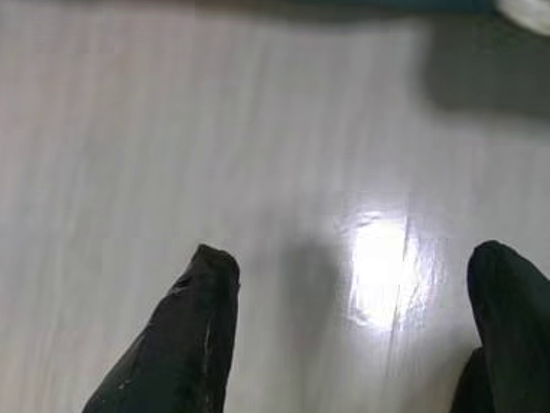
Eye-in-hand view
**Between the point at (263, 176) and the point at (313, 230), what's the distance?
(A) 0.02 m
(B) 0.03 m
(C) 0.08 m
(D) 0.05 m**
(C) 0.08 m

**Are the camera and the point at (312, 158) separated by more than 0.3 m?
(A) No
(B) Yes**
(B) Yes

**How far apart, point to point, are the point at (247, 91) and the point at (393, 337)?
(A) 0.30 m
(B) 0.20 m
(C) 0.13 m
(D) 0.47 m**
(A) 0.30 m

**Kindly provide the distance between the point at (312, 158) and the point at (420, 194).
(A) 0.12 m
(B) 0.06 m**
(A) 0.12 m

